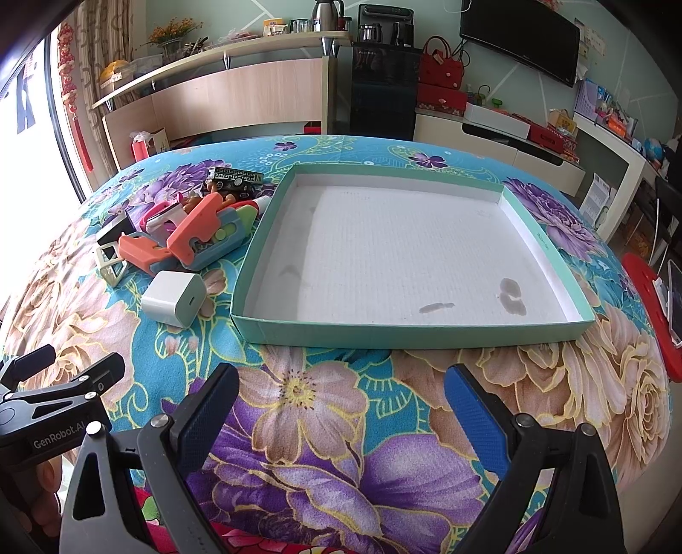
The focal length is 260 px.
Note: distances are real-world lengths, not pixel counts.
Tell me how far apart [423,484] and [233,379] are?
4.56 inches

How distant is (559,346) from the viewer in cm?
16.3

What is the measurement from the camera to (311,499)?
10.8 centimetres

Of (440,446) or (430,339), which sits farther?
(430,339)

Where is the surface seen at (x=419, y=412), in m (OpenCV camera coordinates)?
(0.048, 0.072, 0.141)

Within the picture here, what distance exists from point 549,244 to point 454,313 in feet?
0.51

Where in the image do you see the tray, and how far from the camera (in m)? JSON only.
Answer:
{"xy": [409, 333], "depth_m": 0.151}

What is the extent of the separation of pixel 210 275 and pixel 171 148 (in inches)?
62.99

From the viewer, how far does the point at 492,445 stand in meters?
0.06

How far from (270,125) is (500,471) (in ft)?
6.11

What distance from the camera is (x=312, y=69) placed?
100.7cm

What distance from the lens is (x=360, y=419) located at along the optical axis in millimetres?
140

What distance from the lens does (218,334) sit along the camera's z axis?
174 mm

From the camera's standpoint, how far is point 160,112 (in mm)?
1097

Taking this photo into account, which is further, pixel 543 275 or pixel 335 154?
pixel 335 154

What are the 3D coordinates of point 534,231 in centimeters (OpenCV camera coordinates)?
(22.7, -7.2, 23.6)

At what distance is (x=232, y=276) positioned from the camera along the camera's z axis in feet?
0.69

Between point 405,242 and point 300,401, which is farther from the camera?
point 405,242
